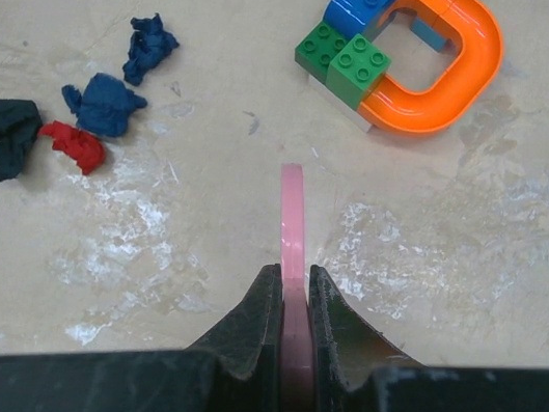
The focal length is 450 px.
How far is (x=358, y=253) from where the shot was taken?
0.35 m

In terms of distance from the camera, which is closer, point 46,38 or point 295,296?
point 295,296

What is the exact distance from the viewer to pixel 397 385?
32mm

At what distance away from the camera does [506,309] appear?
33.9 centimetres

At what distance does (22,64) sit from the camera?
385 millimetres

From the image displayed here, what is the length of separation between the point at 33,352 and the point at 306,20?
342 mm

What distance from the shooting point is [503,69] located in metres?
0.38

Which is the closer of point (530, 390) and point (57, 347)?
point (530, 390)

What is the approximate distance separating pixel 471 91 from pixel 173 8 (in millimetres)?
254

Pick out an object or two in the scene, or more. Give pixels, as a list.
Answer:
- pink brush [293,210]

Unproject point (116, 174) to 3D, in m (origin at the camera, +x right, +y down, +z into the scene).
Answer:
(-0.125, -0.024, 0.366)

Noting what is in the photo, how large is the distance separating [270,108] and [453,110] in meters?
0.14

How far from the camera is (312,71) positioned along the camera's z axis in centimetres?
34.9

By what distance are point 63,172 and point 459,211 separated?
31.8 cm

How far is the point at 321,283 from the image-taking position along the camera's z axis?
0.12 m

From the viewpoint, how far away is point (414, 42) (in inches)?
14.97

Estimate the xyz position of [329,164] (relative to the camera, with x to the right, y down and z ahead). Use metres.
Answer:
(0.045, -0.033, 0.363)

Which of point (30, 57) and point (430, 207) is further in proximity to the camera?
point (30, 57)
